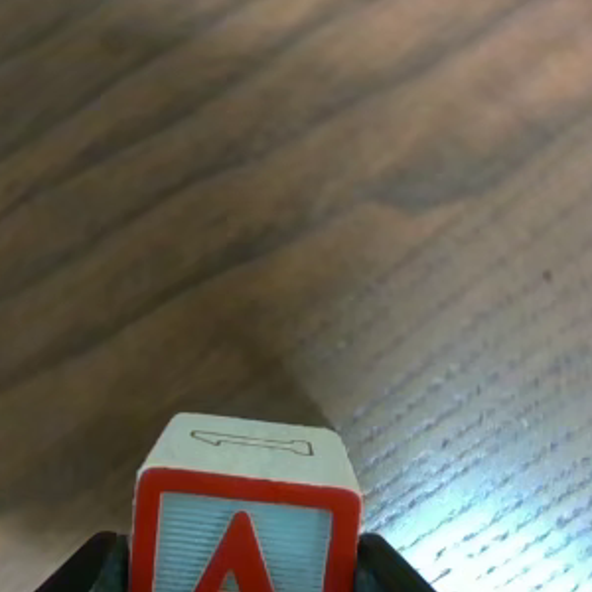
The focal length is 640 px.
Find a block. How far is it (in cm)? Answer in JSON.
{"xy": [247, 486], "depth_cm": 8.4}
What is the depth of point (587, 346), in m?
0.11
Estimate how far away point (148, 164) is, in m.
0.11
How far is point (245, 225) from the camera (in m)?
0.11
